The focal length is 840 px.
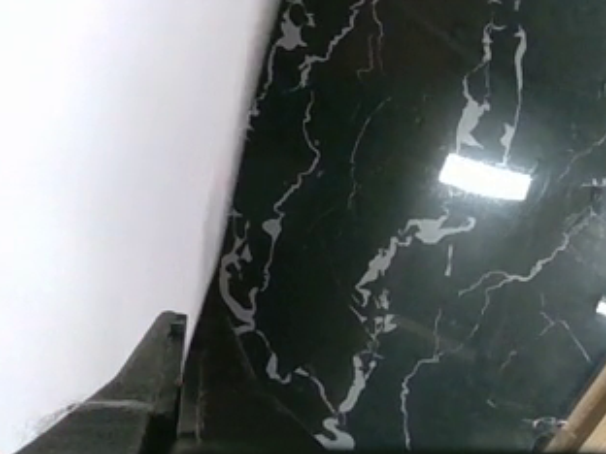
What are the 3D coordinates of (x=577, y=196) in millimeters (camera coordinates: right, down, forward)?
(86, -9, 274)

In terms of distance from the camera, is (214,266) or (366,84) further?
(214,266)

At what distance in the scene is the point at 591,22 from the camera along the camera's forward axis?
10.07 inches

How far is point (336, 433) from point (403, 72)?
0.142 metres

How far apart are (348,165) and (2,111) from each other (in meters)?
0.135

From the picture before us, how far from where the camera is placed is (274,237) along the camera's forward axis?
0.308 m

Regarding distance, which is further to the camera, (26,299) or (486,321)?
(26,299)

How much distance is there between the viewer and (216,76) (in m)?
0.290

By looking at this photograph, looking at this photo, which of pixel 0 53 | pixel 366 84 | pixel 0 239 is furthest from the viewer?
pixel 0 239

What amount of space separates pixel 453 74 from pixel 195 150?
0.094m

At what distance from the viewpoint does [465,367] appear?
0.305m

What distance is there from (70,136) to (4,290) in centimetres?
7.6

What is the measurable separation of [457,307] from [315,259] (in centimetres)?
5.2

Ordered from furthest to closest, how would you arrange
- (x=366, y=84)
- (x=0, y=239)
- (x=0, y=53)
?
(x=0, y=239) > (x=0, y=53) > (x=366, y=84)

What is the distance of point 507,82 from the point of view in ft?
0.880

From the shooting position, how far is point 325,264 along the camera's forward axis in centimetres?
30.6

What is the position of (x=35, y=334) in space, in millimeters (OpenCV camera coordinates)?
(-112, 45, 344)

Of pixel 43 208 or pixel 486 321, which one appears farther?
pixel 43 208

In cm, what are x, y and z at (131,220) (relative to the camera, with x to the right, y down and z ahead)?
(-6.6, -0.3, 31.7)

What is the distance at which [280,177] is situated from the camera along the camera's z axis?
300 mm

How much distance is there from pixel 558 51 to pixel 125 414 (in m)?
0.208

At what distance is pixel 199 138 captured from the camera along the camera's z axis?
0.984 ft

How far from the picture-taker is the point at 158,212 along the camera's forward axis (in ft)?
1.027
